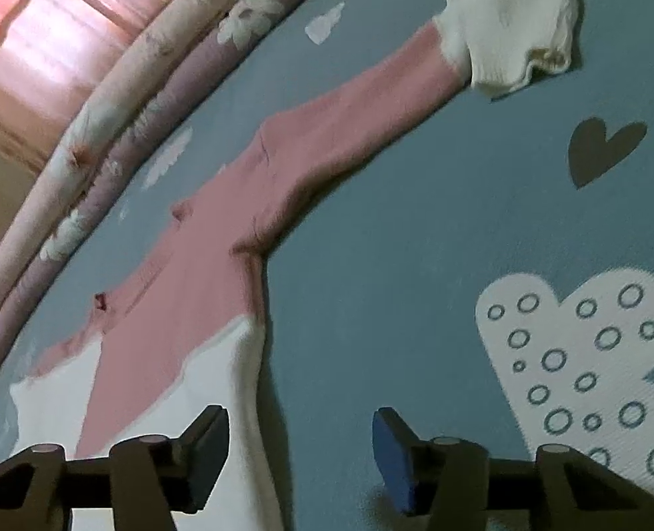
In this image, the depth of pixel column 139, row 30 is roughly 2.15 meters.
From where the picture was taken, pixel column 353, row 406 is about 0.21 meters away.
The z-distance from the camera to pixel column 566, row 177 is 0.19 meters.
Pixel column 369, row 199 is at a depth of 0.29 meters.
Along the camera's viewing axis, pixel column 485, row 316 is 0.19 meters out.
The distance of pixel column 133, row 384 from pixel column 353, row 406 is about 0.26 meters.
The z-distance from the camera to pixel column 133, row 384 is 0.39 meters.
